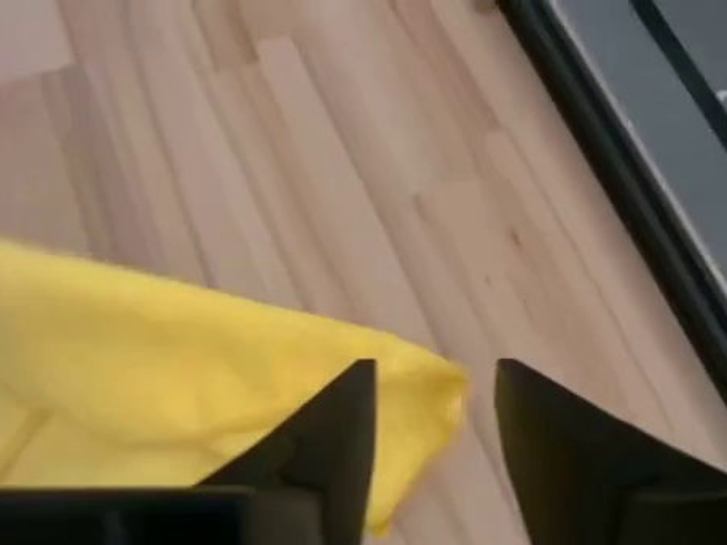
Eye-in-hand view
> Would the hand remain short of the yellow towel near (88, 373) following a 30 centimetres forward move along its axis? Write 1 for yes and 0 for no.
0
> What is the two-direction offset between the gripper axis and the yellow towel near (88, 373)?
Aligning the claw with the yellow towel near (88, 373) in the gripper frame takes 15.8 centimetres to the left and 6.9 centimetres down.
